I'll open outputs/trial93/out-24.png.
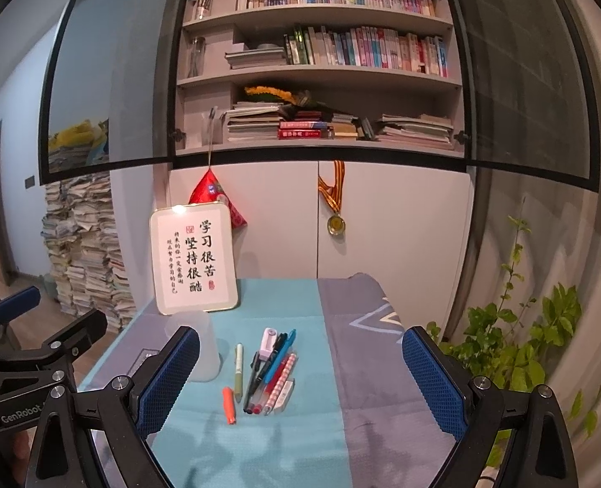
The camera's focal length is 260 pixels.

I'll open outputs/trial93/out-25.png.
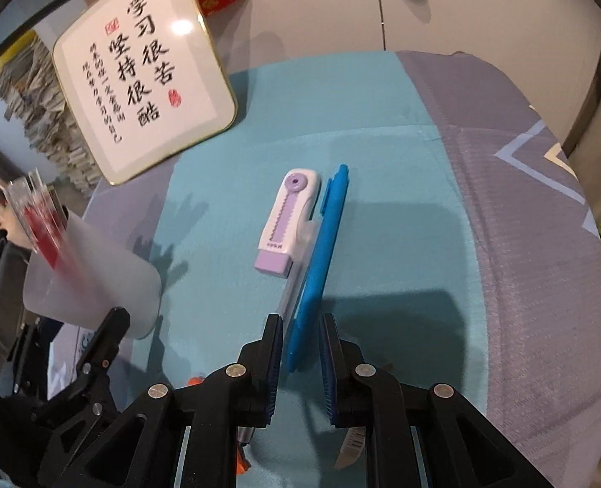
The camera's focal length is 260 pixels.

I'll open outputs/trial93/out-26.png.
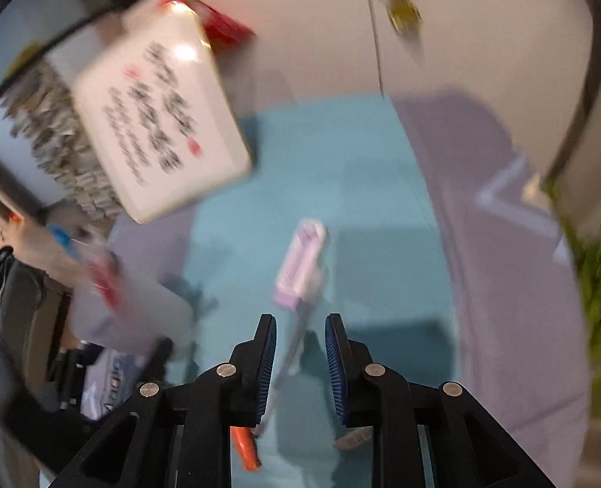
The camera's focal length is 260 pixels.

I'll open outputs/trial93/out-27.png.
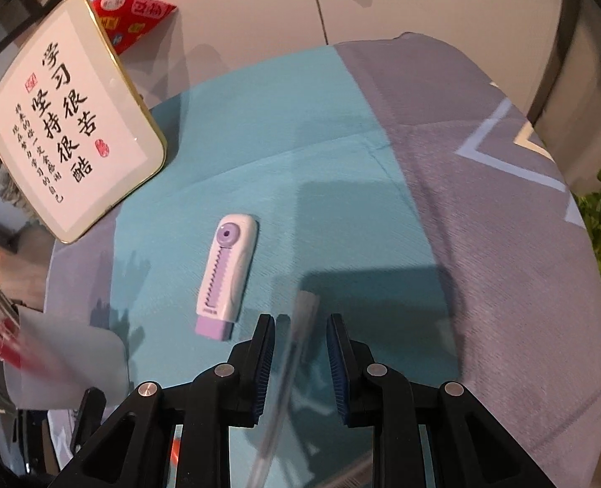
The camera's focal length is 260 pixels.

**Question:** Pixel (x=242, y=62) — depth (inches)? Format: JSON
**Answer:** {"value_in": 16.0}

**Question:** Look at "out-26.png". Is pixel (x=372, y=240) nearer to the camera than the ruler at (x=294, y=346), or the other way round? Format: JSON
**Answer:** {"value": "ruler at (x=294, y=346)"}

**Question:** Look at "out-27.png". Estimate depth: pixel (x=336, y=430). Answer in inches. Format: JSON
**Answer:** {"value_in": 4.3}

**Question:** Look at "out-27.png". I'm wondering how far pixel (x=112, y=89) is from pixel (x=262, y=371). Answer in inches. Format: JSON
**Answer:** {"value_in": 9.9}

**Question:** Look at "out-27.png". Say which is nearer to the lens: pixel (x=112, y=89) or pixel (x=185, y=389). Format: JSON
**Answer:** {"value": "pixel (x=185, y=389)"}

